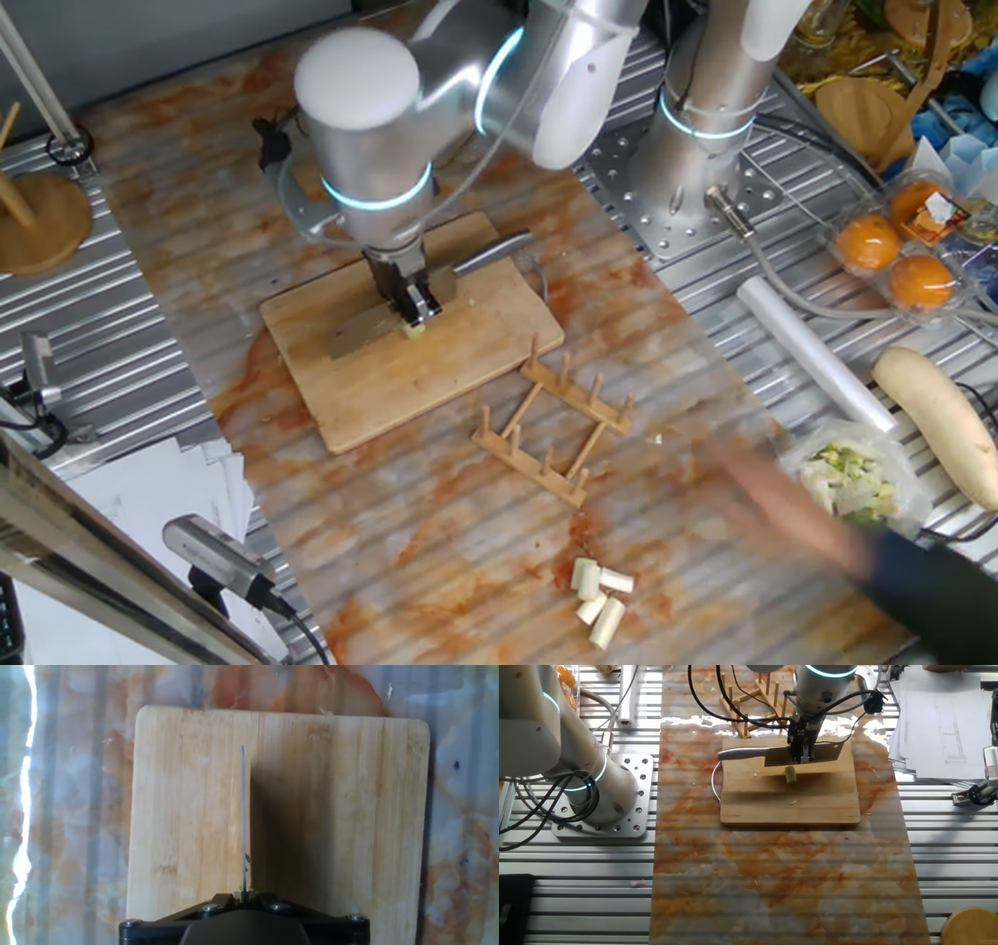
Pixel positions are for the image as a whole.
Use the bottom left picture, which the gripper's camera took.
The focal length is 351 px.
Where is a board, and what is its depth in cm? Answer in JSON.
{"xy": [335, 820], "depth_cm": 28.5}
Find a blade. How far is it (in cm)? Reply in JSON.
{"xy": [243, 805], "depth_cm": 28.2}
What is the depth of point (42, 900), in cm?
29.9
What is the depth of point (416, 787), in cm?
28.6
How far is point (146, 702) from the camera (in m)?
0.296
